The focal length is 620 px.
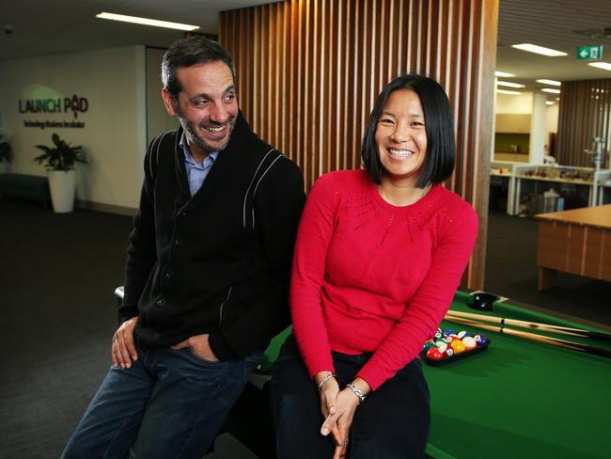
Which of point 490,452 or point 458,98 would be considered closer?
point 490,452

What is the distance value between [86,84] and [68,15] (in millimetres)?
3731

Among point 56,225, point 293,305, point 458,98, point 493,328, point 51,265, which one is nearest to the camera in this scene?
point 293,305

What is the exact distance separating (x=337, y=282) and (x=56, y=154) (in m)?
10.3

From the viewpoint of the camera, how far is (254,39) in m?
6.79

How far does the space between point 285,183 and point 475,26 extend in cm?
368

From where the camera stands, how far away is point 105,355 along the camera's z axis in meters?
4.16

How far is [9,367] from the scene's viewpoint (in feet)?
12.9

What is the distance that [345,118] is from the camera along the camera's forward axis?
19.8 ft

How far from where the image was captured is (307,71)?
628 centimetres

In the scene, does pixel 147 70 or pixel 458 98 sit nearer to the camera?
pixel 458 98

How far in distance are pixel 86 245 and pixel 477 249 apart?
17.0 feet

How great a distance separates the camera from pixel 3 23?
819cm

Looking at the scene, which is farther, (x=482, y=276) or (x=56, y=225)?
(x=56, y=225)

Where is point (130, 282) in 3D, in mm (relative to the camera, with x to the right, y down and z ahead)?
(-600, 182, 2105)

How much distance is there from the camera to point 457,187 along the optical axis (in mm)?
5070

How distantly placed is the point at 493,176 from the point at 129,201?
6994mm

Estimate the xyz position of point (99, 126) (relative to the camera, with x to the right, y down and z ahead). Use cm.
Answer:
(-370, -184, 1102)

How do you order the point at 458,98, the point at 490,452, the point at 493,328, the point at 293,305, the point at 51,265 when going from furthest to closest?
the point at 51,265
the point at 458,98
the point at 493,328
the point at 293,305
the point at 490,452

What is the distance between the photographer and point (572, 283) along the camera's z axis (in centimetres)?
653

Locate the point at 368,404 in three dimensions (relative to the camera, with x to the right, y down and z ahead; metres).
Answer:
(0.16, 0.44, 1.54)

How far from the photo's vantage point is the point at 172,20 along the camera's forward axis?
305 inches

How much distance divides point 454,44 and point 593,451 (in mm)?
4121
